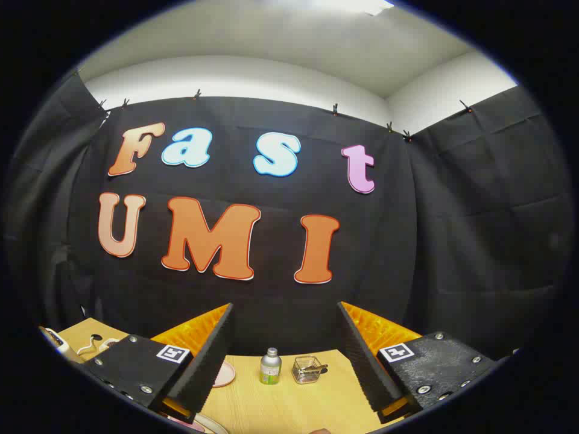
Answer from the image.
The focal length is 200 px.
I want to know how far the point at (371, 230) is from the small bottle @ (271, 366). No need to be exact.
Roughly 68 centimeters.
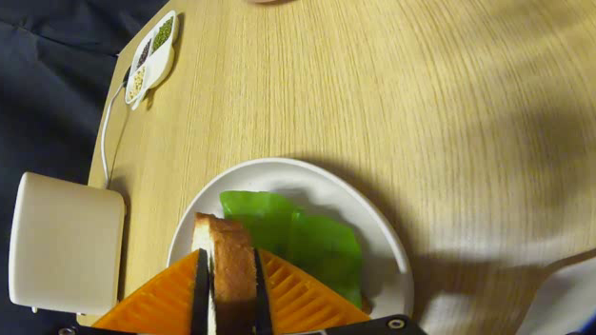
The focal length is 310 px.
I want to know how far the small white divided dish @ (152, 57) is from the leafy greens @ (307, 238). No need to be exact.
Roughly 42 centimeters.
